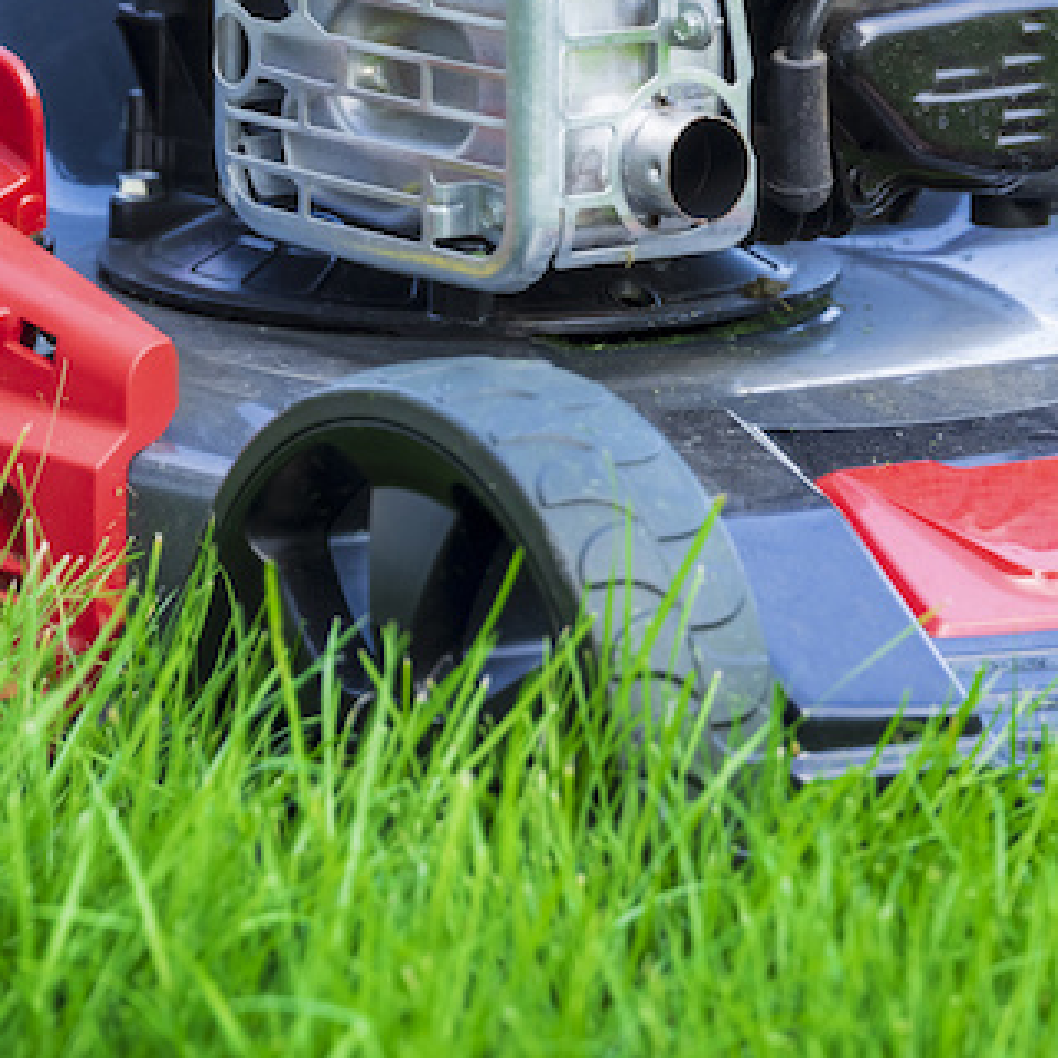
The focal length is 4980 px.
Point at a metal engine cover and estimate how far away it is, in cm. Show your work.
Location: (481, 61)
Opposite edges: (223, 1), (745, 133)
Span in pixels = √((745 - 223)² + (133 - 1)²) = 538 px
True span ≈ 17.0 cm
Distance from the camera = focal length × true span / span in pixels = 4980 × 17.0 / 538 = 157.4 cm
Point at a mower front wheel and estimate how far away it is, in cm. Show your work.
Location: (497, 550)
Opposite edges: (233, 471), (762, 636)
Span in pixels = √((762 - 233)² + (636 - 471)²) = 554 px
True span ≈ 16.0 cm
Distance from the camera = focal length × true span / span in pixels = 4980 × 16.0 / 554 = 143.8 cm
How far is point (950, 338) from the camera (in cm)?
166.3
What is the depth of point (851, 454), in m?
1.563
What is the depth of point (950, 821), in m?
1.397
